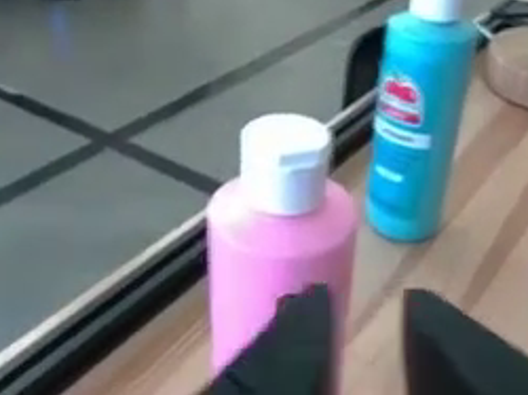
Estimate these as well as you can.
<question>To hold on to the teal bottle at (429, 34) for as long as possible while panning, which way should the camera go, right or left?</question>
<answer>Right</answer>
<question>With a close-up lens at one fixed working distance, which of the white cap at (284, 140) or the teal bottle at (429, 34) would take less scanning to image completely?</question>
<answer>The white cap</answer>
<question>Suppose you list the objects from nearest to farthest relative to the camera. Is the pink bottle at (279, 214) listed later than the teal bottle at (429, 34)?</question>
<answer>No</answer>
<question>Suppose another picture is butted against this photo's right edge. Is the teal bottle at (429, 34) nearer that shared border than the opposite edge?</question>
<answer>Yes</answer>
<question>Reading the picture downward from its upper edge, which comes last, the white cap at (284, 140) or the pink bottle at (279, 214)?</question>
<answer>The pink bottle</answer>
